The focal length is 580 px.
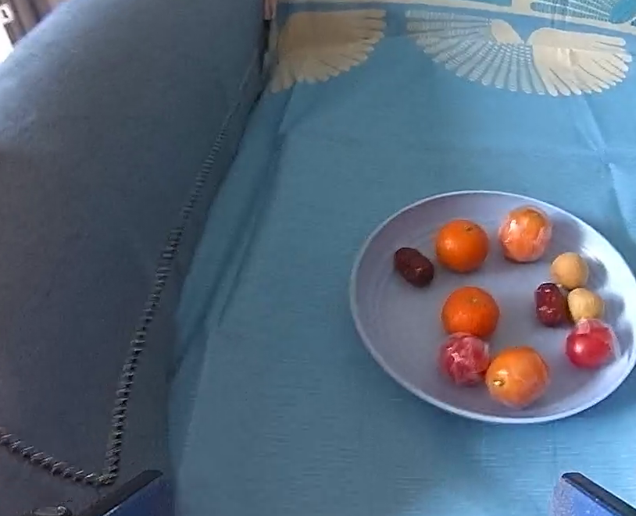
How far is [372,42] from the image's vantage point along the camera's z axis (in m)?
0.625

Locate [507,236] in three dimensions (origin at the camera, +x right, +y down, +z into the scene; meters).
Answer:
(0.127, -0.016, 0.380)

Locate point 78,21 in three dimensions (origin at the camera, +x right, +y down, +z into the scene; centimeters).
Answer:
(-19.0, -19.2, 40.8)

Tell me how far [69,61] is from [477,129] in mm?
347

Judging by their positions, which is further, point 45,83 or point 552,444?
point 45,83

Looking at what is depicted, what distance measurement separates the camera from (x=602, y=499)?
103 millimetres

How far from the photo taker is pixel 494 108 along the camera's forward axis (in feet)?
1.741

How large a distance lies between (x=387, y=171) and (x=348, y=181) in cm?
3.4

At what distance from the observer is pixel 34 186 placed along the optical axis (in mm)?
287

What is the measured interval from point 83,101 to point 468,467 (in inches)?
12.55

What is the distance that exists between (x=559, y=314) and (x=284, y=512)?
8.09 inches

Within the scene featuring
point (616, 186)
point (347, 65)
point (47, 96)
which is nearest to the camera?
point (47, 96)

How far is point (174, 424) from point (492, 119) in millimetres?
388

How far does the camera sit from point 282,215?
0.438 m

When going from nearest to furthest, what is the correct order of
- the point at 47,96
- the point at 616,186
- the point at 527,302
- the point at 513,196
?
the point at 47,96 < the point at 527,302 < the point at 513,196 < the point at 616,186

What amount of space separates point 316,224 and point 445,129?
16.8cm

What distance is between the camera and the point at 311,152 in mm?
493

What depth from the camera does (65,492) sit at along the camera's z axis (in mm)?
227

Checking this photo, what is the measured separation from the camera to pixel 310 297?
0.378 metres

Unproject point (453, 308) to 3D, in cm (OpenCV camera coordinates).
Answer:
(8.1, 3.0, 34.0)

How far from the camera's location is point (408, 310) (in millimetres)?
361

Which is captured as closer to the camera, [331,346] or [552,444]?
[552,444]

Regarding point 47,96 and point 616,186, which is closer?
point 47,96
